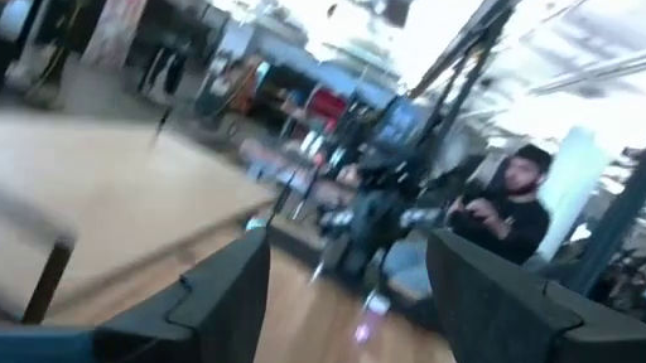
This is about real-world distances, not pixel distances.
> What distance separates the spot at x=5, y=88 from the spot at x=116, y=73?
0.979 m.
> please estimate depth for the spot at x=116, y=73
3.980 m.
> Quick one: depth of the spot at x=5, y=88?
3.206 m.
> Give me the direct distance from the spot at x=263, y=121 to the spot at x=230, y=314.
3.817 m.
